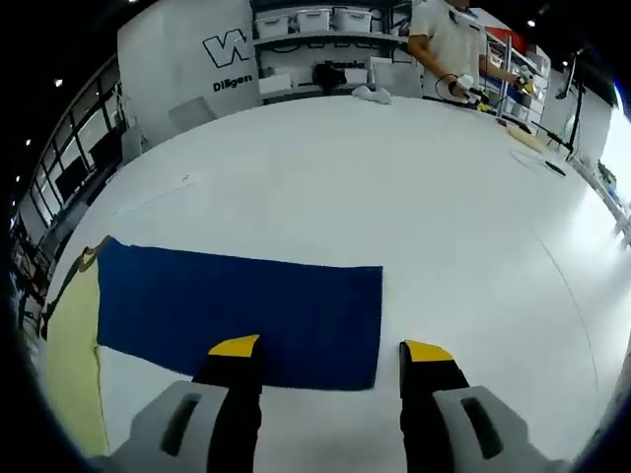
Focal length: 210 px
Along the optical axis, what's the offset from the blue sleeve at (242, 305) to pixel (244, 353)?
roughly -0.059 m
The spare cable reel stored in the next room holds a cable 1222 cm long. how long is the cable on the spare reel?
The cable on the spare reel is 1222 cm long.
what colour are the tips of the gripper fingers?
Yellow
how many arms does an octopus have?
An octopus has eight arms.
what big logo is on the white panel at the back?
A black W-shaped logo
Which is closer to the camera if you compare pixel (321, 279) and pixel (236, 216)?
pixel (321, 279)
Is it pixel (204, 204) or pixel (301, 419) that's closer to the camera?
pixel (301, 419)
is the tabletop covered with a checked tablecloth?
No, the tabletop is plain white.
